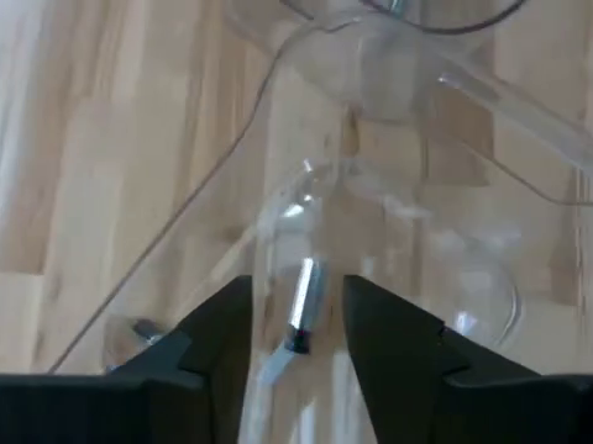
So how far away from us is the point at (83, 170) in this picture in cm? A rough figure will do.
24

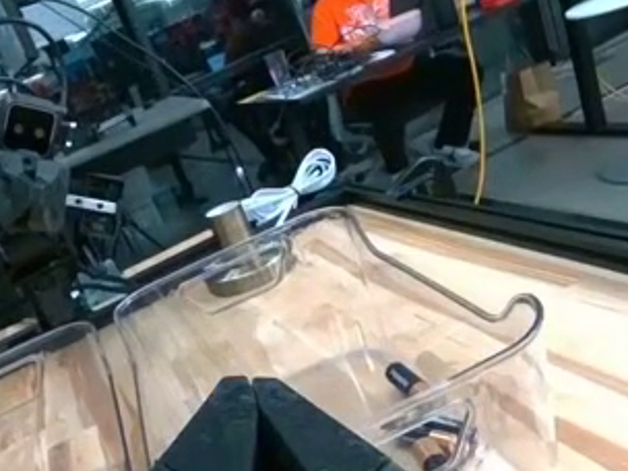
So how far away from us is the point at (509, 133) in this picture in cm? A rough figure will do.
381

